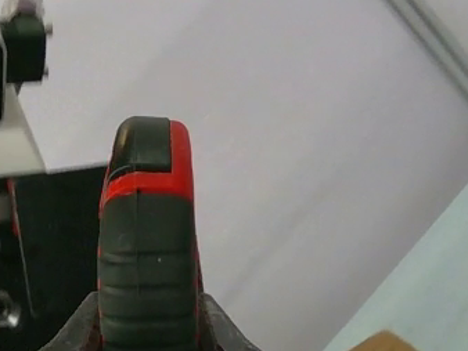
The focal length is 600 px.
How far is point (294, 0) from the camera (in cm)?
83.9
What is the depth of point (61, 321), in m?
0.21
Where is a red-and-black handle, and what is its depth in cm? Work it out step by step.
Pixel: (150, 270)
Edges: (104, 342), (198, 341)
Size in pixels = sqrt((198 - 104)^2 + (342 - 341)^2) = 94 px
True size: about 1.6 cm
Depth = focal length * true size / size in pixels = 600 * 1.6 / 94 = 10.2 cm
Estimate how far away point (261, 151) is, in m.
0.85
